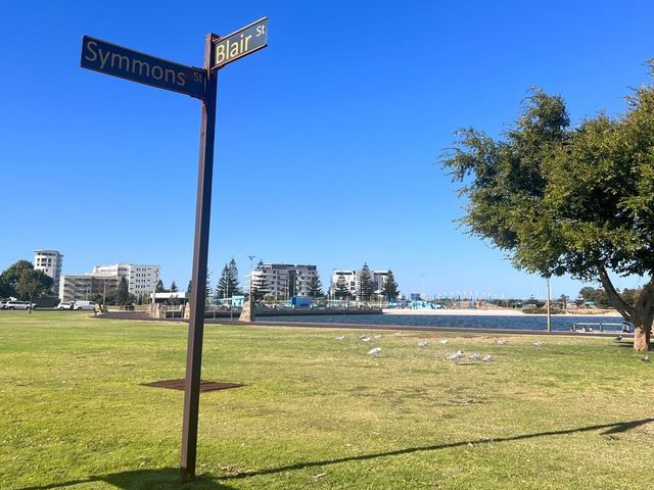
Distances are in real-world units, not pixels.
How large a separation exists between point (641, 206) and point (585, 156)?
2593 millimetres

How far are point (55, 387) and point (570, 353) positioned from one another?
16.4m

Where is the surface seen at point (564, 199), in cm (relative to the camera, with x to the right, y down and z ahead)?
(757, -145, 1864)

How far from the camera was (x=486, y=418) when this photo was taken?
27.8 ft

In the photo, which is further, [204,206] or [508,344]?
[508,344]

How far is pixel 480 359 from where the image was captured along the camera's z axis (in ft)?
55.1

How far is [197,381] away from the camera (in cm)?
523

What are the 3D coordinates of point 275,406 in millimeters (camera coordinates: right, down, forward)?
(-802, 2519, 9102)

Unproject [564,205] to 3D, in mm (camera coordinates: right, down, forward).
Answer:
(7681, -1272, 18922)

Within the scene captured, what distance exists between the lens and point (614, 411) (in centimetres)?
923

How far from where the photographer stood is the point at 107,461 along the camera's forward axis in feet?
19.4

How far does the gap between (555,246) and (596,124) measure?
14.8 ft

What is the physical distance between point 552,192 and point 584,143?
1.77m

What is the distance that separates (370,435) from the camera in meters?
7.21

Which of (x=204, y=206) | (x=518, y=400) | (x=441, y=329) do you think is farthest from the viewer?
(x=441, y=329)

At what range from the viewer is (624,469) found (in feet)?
19.1

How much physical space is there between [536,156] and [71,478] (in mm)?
20077

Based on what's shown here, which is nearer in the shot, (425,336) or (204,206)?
(204,206)

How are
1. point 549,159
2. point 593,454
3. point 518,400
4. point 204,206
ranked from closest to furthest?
point 204,206, point 593,454, point 518,400, point 549,159

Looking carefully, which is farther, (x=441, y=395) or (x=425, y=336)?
(x=425, y=336)

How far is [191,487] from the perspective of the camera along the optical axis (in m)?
5.09

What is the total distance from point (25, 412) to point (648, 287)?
64.9 feet

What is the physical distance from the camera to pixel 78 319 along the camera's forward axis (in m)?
51.1
